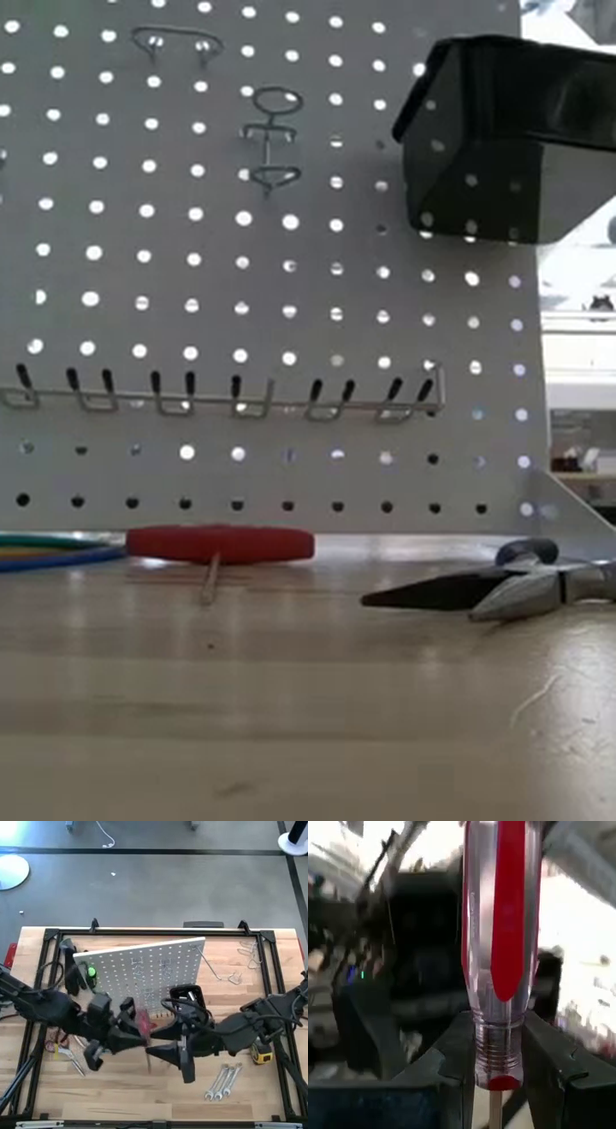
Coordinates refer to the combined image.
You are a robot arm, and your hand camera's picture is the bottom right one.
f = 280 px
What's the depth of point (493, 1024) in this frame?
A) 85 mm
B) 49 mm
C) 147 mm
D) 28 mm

A) 85 mm

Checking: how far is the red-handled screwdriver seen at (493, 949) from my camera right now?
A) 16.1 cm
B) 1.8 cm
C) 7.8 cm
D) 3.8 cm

C) 7.8 cm

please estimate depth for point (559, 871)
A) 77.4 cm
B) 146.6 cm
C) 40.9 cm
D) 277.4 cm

D) 277.4 cm

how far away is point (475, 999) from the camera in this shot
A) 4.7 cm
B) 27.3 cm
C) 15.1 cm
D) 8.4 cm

D) 8.4 cm

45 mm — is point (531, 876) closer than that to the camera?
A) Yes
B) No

B) No

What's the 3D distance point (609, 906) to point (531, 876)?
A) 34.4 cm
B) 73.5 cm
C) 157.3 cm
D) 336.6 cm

D) 336.6 cm

